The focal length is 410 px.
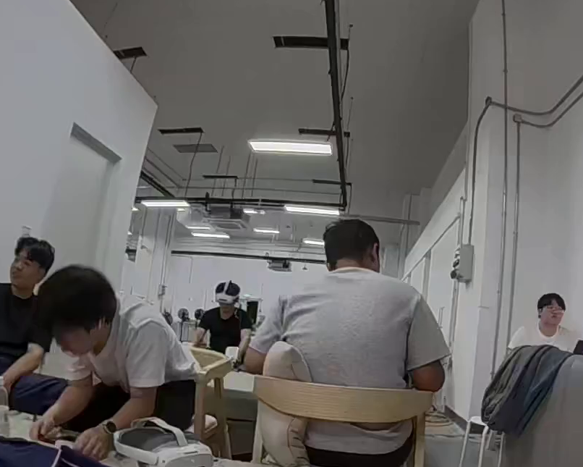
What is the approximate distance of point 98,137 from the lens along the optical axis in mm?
3603

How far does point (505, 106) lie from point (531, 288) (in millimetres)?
2005

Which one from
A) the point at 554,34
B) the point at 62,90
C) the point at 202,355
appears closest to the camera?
the point at 202,355

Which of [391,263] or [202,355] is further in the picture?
[391,263]

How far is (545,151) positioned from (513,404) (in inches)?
150.32

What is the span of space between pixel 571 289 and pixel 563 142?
1.50 meters

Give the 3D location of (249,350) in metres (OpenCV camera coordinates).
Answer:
(-0.141, 0.368, 1.289)

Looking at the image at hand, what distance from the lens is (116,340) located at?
1.15 m

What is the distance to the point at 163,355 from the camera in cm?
125.1

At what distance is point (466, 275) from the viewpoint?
397.7 centimetres

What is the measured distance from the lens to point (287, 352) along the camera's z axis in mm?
1073

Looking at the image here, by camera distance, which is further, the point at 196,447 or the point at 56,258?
the point at 56,258

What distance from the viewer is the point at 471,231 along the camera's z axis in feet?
13.76

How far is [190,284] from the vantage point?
752.1cm

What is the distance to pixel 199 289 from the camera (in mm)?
7464

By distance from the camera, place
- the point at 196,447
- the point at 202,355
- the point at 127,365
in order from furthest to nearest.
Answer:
the point at 202,355
the point at 127,365
the point at 196,447

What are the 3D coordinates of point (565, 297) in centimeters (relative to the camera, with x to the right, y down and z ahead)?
(229.9, 44.8, 292.2)

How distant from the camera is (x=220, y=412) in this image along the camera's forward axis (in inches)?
60.25

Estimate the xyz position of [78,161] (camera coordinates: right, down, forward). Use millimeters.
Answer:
(-1914, -731, 3468)

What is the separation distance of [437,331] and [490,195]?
10.267 ft

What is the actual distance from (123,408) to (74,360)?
0.873 ft

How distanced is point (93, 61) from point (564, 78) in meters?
4.34

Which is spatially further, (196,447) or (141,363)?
(141,363)
